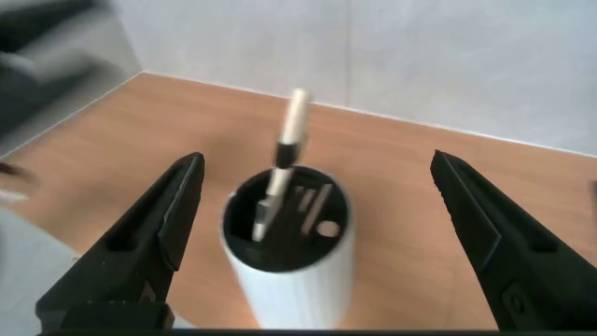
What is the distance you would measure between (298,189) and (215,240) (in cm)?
29.4

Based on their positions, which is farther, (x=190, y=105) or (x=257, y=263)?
(x=190, y=105)

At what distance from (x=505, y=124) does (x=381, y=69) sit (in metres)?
0.29

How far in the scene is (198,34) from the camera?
0.90m

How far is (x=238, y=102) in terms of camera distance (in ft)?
3.06

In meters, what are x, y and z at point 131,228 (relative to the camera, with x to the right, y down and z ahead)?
(-0.043, 0.016, 0.079)

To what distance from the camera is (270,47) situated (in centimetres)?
80.6

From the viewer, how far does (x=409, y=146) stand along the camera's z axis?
0.69 meters

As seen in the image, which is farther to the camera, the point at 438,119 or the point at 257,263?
the point at 438,119

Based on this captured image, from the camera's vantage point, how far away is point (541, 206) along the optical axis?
1.745 ft

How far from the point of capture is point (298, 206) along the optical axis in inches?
12.74

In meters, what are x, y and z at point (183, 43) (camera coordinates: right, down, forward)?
(-0.356, -0.388, 0.954)

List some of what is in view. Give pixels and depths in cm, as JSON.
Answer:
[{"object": "holder", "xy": [291, 252], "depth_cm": 29.2}]

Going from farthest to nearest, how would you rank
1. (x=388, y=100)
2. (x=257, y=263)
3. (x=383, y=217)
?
1. (x=388, y=100)
2. (x=383, y=217)
3. (x=257, y=263)

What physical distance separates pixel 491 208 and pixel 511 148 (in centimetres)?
69.4

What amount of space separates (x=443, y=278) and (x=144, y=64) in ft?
3.73

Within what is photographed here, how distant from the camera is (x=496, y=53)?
1.856ft

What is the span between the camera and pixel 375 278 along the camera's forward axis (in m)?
0.48
